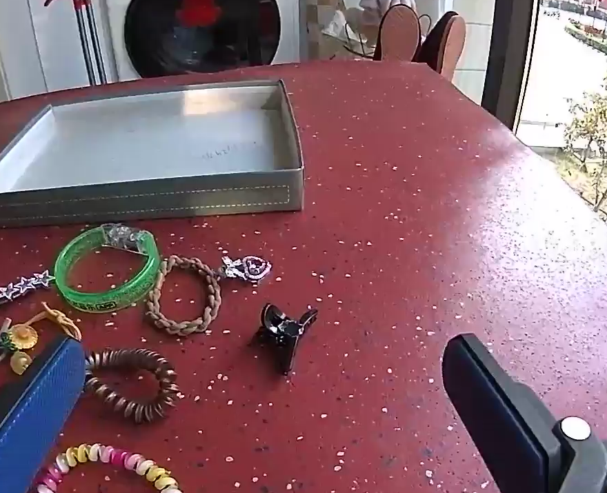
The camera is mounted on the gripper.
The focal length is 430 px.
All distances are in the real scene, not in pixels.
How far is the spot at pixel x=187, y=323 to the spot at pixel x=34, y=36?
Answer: Looks like 134.3 cm.
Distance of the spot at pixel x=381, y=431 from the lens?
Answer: Approximately 18.9 cm.
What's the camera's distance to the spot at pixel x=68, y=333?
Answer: The spot at pixel x=68, y=333 sits about 22.4 cm away.
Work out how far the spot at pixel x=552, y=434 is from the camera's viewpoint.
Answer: 6.8 cm or so.
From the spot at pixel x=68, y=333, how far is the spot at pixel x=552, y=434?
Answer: About 24.6 cm, straight-line.
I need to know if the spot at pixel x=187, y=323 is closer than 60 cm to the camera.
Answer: Yep.
